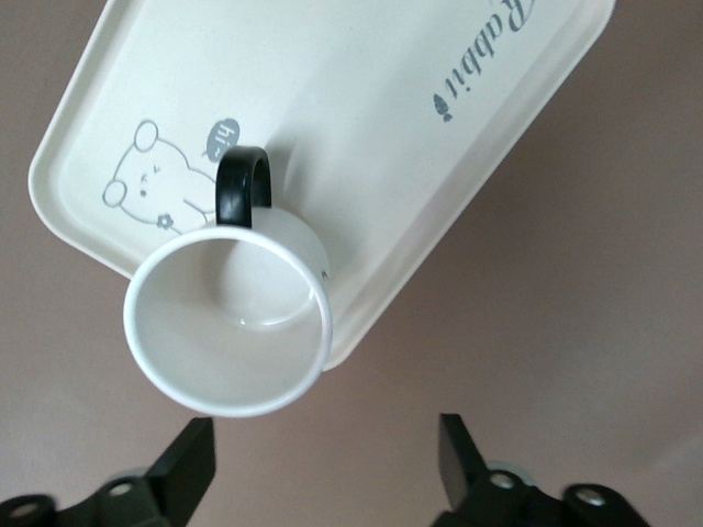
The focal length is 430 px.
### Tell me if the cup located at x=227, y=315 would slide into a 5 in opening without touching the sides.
yes

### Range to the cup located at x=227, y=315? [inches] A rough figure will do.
Roughly 11 in.

